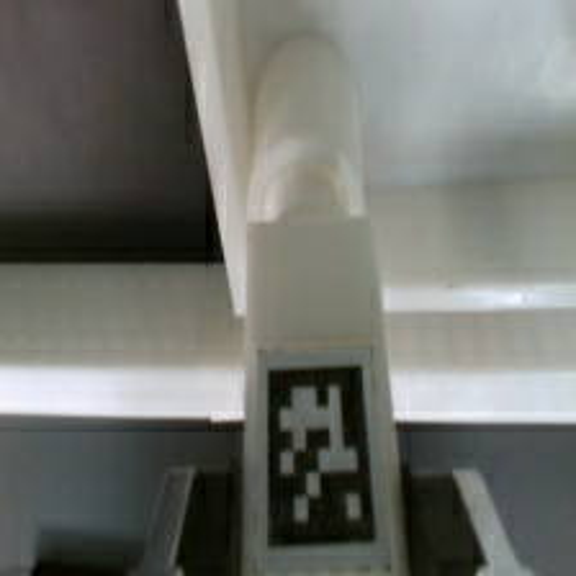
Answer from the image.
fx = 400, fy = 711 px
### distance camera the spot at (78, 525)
Roughly 31.0 cm.

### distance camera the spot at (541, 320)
Roughly 14.7 cm.

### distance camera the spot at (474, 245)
Roughly 14.2 cm.

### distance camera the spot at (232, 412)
Roughly 16.3 cm.

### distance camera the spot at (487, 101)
Roughly 12.6 cm.

